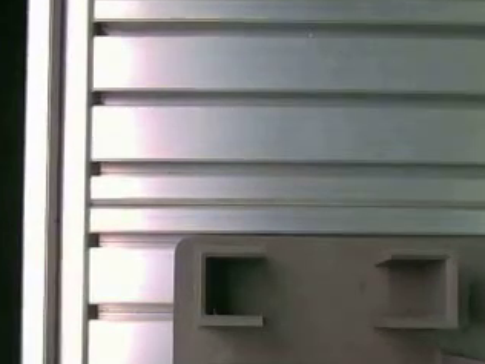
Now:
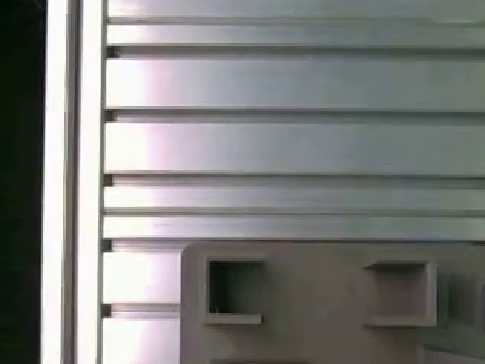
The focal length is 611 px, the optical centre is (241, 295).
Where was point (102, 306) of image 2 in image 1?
[88, 306]
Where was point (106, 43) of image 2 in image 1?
[93, 19]
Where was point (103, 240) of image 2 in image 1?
[90, 234]
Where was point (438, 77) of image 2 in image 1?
[456, 56]
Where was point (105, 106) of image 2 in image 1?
[92, 88]
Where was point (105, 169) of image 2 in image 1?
[91, 157]
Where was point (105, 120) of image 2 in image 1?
[91, 103]
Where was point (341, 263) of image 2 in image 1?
[351, 259]
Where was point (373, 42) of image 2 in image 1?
[385, 18]
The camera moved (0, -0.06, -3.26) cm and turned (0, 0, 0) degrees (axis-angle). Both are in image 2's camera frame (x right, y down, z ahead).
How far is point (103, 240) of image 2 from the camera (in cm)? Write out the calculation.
In image 1: (90, 234)
Lens distortion: small
Corrected for the turn = (90, 234) rotated by (0, 0, 0) degrees = (90, 234)
Shift in x = 90 - 103 = -13 px
Pixels from centre = 90 - 241 = -151 px
Depth = (focal length * move right - pixels from centre * move ahead) / shift = (611 * 0 - (-151) * (-3.26)) / (-13) = (0 - 492.26) / (-13) = -492.26 / (-13) = 37.9 cm
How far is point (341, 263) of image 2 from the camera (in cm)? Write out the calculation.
In image 1: (351, 259)
Lens distortion: small
Corrected for the turn = (351, 259) rotated by (0, 0, 0) degrees = (351, 259)
Shift in x = 351 - 341 = 10 px
Pixels from centre = 351 - 241 = 110 px
Depth = (focal length * move right - pixels from centre * move ahead) / shift = (611 * 0 - 110 * (-3.26)) / 10 = (0 - (-358.6)) / 10 = 358.6 / 10 = 35.9 cm
